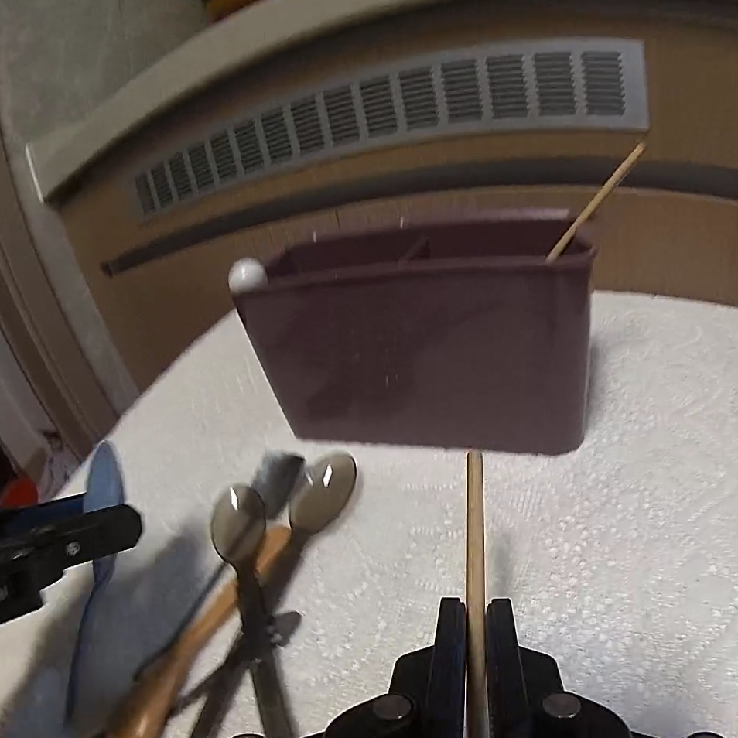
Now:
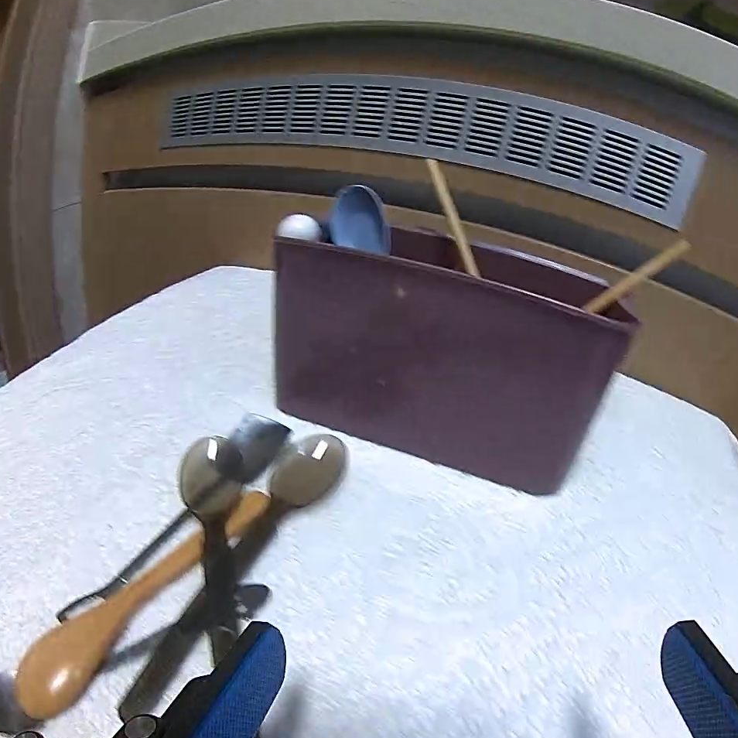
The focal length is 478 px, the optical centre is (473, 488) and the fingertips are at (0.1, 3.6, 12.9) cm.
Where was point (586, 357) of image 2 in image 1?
[550, 304]
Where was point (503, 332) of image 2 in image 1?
[463, 306]
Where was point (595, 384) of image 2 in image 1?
[572, 327]
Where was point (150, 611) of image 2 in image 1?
[204, 656]
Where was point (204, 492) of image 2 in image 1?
[236, 539]
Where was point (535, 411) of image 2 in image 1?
[523, 373]
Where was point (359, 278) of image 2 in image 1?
[315, 302]
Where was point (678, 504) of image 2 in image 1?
[718, 424]
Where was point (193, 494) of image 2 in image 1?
[227, 543]
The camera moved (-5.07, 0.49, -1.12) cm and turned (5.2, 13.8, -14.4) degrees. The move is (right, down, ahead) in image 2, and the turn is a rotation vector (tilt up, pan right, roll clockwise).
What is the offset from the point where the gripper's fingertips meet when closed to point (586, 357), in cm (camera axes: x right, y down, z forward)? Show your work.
Match in image 1: (550, 304)
Lens distortion: small
Corrected for the turn = (550, 304) rotated by (-5.2, -13.8, 14.4) degrees = (471, 364)
Parallax in x = 471 - 586 = -115 px
Pixels from centre = 471 - 473 = -2 px
Depth = (focal length * move right - pixels from centre * move ahead) / parallax = (478 * (-5.07) - (-2) * (-1.12)) / (-115) = (-2423.46 - 2.24) / (-115) = -2425.7 / (-115) = 21.1 cm
Right of the camera ≈ 5.2 cm
Down from the camera ≈ -6.1 cm
Offset = (right, down, depth) - fingertips = (5.2, -6.1, 21.1) - (0.1, 3.6, 12.9) = (5.1, -9.7, 8.2) cm
Between the fingers? no
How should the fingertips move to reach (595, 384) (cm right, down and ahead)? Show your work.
Match in image 1: (572, 327)
Lens distortion: small
Corrected for the turn = (572, 327) rotated by (-5.2, -13.8, 14.4) degrees = (485, 391)
Parallax in x = 485 - 595 = -110 px
Pixels from centre = 485 - 473 = 12 px
Depth = (focal length * move right - pixels from centre * move ahead) / parallax = (478 * (-5.07) - 12 * (-1.12)) / (-110) = (-2423.46 - (-13.44)) / (-110) = -2410.02 / (-110) = 21.9 cm
Right of the camera ≈ 5.8 cm
Down from the camera ≈ -5.0 cm
Offset = (right, down, depth) - fingertips = (5.8, -5.0, 21.9) - (0.1, 3.6, 12.9) = (5.7, -8.6, 9.0) cm
Between the fingers? no
